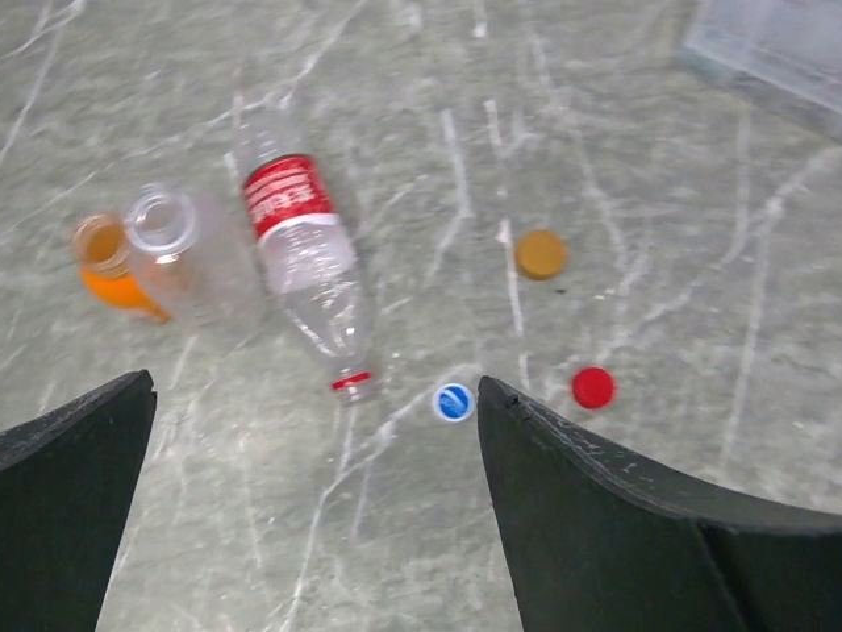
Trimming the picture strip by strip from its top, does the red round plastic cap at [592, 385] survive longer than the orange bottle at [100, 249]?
Yes.
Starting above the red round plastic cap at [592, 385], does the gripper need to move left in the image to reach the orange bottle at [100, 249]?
Yes.
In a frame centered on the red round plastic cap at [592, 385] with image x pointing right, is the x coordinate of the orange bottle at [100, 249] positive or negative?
Negative.
